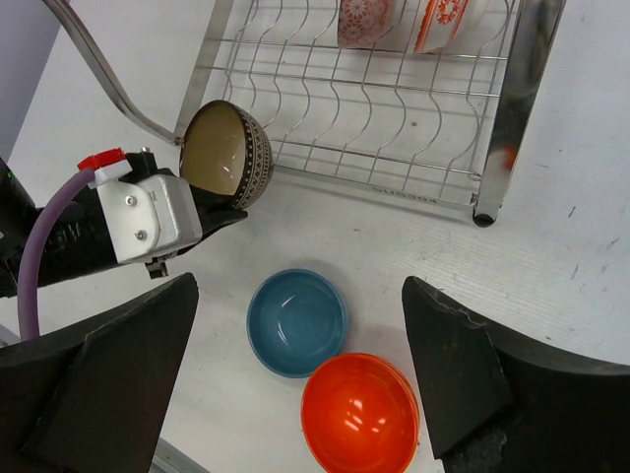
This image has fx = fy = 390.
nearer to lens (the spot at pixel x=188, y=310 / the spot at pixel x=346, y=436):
The spot at pixel x=188, y=310.
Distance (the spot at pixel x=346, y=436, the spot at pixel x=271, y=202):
286 mm.
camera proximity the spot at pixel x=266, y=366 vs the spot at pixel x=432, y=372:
The spot at pixel x=432, y=372.
